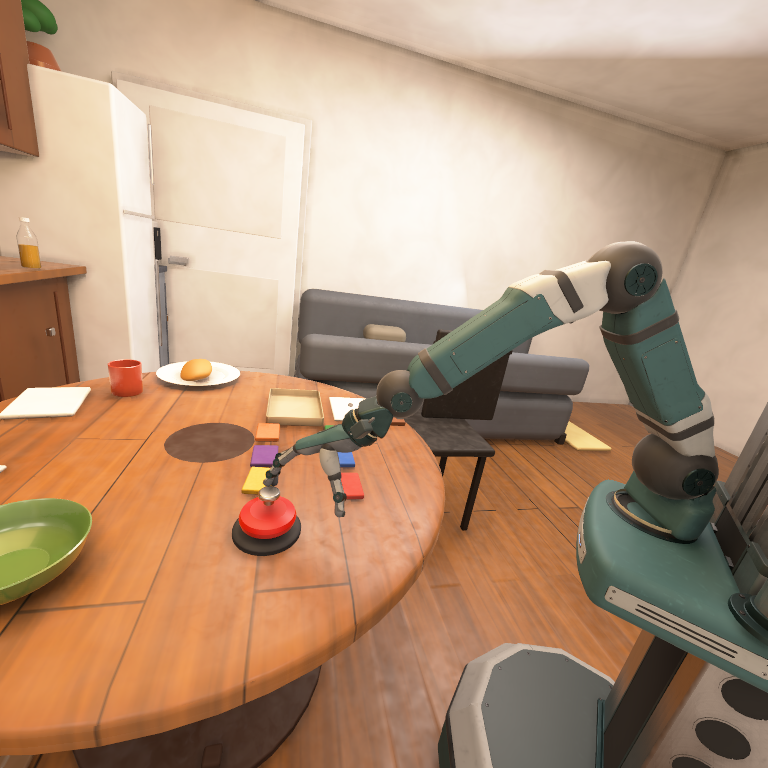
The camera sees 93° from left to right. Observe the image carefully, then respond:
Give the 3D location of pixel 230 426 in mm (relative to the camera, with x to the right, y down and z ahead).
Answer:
(-411, 114, 974)

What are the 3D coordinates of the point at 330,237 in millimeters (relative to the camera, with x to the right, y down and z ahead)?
(-443, -1212, 3013)

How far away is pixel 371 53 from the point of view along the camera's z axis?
2.649m

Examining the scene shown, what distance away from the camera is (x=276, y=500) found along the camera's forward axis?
649mm

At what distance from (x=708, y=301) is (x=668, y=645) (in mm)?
4235

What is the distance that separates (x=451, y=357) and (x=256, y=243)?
273.7 centimetres

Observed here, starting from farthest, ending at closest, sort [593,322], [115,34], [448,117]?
[593,322]
[448,117]
[115,34]

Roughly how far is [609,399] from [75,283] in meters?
5.033

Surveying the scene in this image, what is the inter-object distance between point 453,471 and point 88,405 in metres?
1.926

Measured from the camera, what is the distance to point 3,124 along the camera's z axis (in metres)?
1.612

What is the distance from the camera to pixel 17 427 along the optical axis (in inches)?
32.54

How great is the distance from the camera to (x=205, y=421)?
98.0 centimetres

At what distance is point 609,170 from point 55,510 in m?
4.384

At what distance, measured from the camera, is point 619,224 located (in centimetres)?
357.1

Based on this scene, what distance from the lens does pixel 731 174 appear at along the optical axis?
138.29 inches

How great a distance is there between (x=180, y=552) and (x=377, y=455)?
1.592ft

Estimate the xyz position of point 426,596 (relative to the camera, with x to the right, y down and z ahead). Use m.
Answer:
(0.167, 0.837, 1.433)

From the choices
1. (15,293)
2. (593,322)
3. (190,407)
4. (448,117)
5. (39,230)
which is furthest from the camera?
(593,322)

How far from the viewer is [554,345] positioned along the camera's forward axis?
388.6 cm

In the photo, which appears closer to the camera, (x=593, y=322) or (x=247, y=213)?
(x=247, y=213)

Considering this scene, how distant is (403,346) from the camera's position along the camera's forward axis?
240.0 cm

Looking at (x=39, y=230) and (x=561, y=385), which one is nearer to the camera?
(x=39, y=230)
